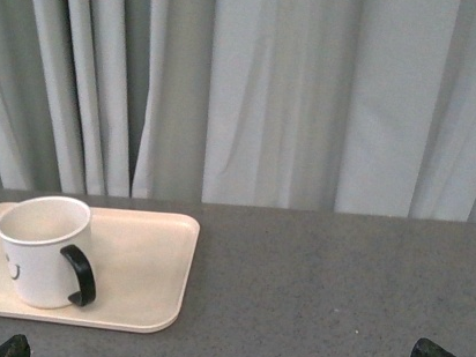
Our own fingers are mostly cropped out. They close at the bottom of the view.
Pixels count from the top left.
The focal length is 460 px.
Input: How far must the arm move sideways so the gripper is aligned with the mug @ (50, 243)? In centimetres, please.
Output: Maybe 13.4 centimetres left.
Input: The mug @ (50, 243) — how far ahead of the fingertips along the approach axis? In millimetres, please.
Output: 300 millimetres.
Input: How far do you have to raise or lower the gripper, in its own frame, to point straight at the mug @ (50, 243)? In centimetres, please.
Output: Shift 14.3 centimetres down.
